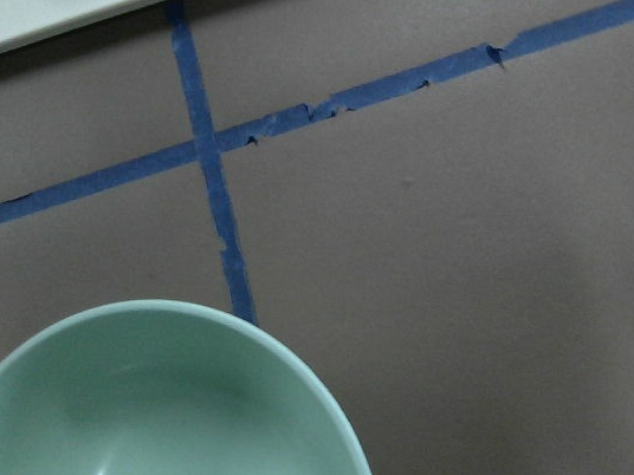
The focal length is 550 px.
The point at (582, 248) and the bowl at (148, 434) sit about 6.9 inches from each other.
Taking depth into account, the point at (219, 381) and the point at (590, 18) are 7.8 inches apart.
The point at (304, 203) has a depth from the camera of 9.0 inches.
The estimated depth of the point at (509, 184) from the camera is 8.4 inches.
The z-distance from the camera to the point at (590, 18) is 8.4 inches.
